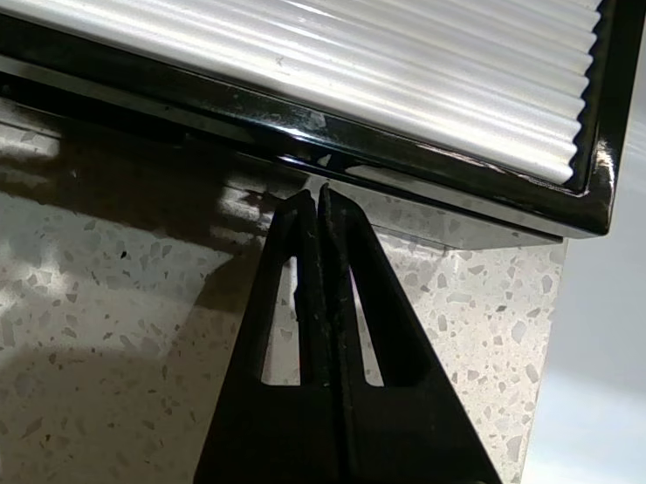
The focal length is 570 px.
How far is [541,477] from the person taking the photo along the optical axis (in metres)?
0.335

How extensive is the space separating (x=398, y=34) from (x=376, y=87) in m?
0.013

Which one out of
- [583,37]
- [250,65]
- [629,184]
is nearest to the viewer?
[250,65]

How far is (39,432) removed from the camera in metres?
0.151

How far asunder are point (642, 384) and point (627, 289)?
59mm

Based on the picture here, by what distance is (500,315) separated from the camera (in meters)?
0.188

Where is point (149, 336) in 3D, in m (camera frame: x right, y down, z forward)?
(-0.050, 0.027, 0.161)

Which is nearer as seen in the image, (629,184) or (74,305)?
(74,305)

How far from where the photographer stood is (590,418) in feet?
1.153

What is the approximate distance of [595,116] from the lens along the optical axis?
0.397 feet

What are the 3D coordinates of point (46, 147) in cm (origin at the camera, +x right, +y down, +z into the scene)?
(-8.0, -2.7, 15.7)

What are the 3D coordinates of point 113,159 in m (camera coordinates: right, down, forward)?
(-0.061, -0.024, 0.161)

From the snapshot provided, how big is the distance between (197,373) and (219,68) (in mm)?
95

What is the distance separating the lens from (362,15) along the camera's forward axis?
0.112m

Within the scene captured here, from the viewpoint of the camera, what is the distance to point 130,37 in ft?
0.322

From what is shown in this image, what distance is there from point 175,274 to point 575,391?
28.0cm

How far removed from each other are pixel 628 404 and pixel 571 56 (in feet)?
1.001

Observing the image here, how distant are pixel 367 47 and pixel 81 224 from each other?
0.317ft

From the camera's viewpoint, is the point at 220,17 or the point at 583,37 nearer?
the point at 220,17

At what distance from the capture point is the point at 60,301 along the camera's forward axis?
155mm

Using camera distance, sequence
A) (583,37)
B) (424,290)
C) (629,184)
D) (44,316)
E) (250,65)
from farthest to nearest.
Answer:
1. (629,184)
2. (424,290)
3. (44,316)
4. (583,37)
5. (250,65)

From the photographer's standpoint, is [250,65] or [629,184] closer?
[250,65]

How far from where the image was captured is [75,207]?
158 millimetres
